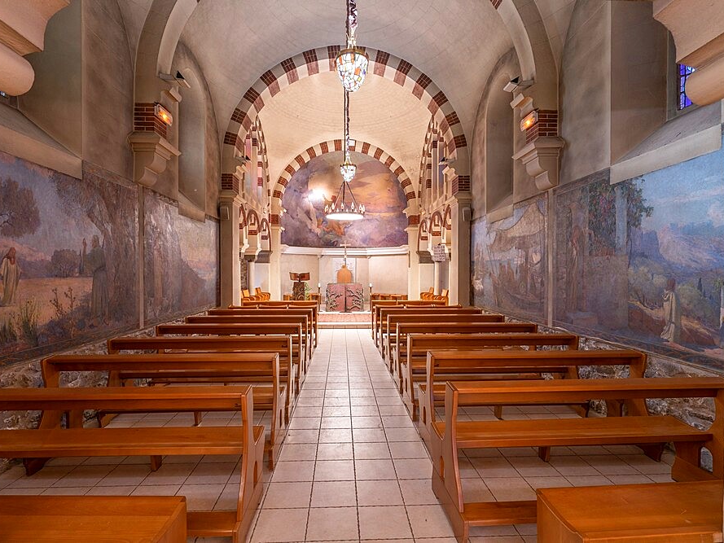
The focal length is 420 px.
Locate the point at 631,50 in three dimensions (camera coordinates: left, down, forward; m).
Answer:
(-3.07, -2.53, 4.84)

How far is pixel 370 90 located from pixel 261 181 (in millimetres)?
4959

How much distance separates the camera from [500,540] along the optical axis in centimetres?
252

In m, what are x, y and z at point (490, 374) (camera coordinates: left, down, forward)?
(-1.71, 1.38, 5.63)

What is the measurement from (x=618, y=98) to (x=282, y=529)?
544 cm

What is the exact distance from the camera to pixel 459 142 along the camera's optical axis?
9916 millimetres

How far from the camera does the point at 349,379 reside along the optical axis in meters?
6.23

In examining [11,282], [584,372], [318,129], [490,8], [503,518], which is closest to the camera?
[503,518]

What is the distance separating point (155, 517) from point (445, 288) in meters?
13.8

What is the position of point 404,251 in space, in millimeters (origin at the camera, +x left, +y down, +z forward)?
(-1991, -929, 19945)

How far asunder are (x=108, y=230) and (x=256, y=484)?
3.65 m

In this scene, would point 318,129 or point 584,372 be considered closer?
point 584,372

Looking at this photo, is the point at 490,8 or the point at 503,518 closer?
the point at 503,518

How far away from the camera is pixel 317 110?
47.8 feet

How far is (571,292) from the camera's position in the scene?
548 cm

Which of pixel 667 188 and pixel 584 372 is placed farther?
pixel 584 372

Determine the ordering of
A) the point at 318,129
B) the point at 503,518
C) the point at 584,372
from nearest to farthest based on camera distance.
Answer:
the point at 503,518 → the point at 584,372 → the point at 318,129

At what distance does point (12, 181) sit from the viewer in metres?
3.47

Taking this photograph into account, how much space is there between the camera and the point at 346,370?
6.82 m

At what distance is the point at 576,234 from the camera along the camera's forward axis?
5363 millimetres

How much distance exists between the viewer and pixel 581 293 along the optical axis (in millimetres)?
5269

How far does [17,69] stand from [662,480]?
4.51m

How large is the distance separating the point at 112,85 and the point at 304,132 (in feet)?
35.4
